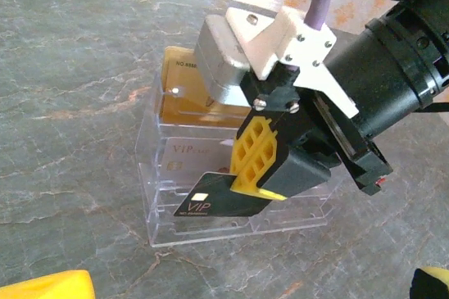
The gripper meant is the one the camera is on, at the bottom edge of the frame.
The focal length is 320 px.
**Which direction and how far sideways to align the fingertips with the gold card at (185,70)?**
Left 5.0 centimeters.

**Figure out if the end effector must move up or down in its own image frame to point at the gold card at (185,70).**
Up.

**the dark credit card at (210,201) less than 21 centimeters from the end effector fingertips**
Yes.

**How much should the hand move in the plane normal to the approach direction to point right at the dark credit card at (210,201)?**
Left 3.0 centimeters and down 6.1 centimeters.

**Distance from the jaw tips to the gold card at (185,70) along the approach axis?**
18.3 centimeters.

